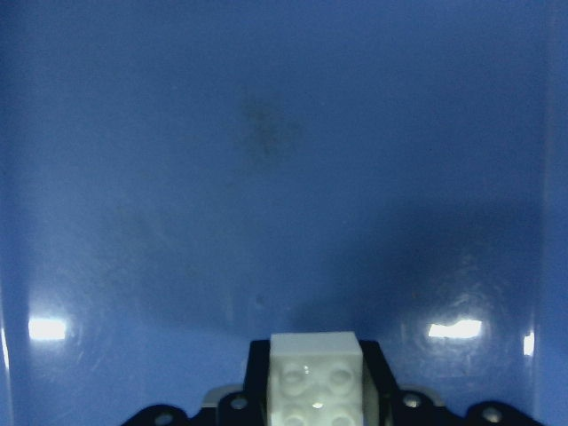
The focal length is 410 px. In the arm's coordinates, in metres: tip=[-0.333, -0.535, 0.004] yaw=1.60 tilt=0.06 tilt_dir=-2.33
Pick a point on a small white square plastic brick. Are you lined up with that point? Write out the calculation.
Small white square plastic brick: at (316, 367)
Where the gripper would land: (318, 362)
Error right in the image ~ -0.001 m
Error up in the image ~ 0.011 m
Image right, in the arm's axes = (cos(yaw), sin(yaw)) = (cos(1.60), sin(1.60)) = (-0.029, 1.000)
Image up, in the arm's axes = (-sin(yaw), cos(yaw)) = (-1.000, -0.029)
Move = error right * image right + error up * image up = -0.001 * (-0.029, 1.000) + 0.011 * (-1.000, -0.029) = (-0.011, -0.001) m
Goal = tip + move = (-0.333, -0.535) + (-0.011, -0.001) = (-0.344, -0.536) m
Length of the move = sqrt((-0.011)**2 + (-0.001)**2) = 0.011 m
Lined up (within 0.02 m)? 0.011 < 0.02, so yes
